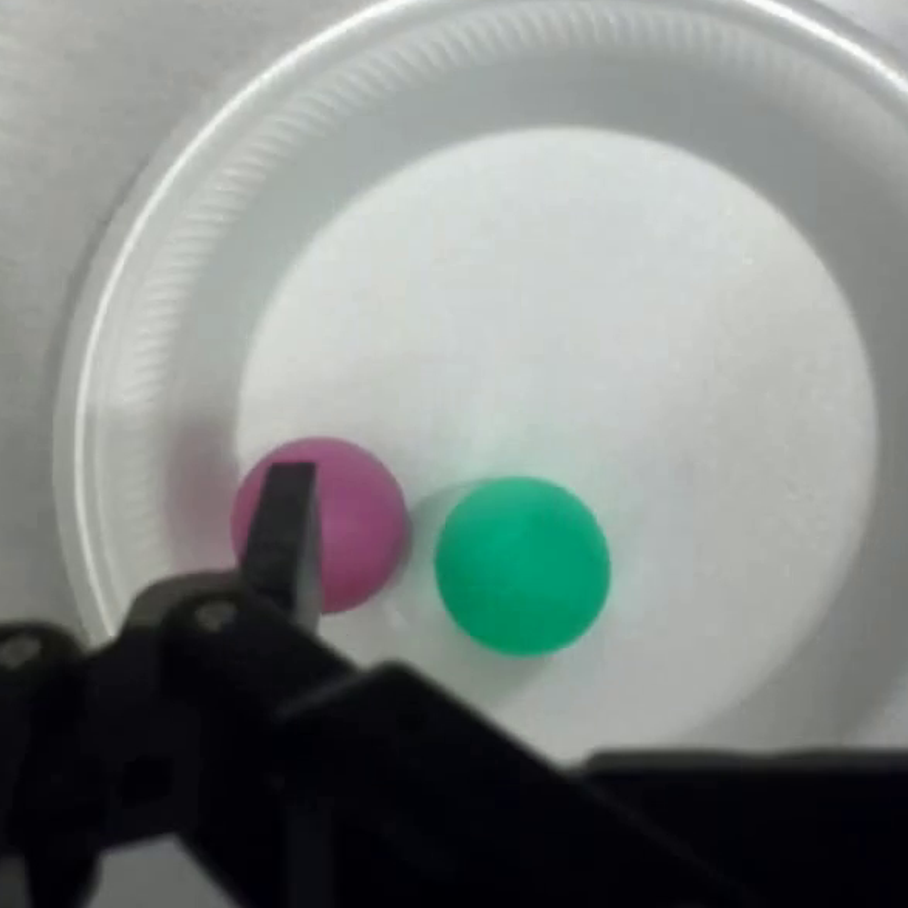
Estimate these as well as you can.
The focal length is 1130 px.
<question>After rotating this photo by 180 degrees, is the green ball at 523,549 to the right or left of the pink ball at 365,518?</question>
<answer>left</answer>
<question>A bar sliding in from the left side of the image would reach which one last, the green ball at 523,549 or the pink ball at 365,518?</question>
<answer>the green ball</answer>
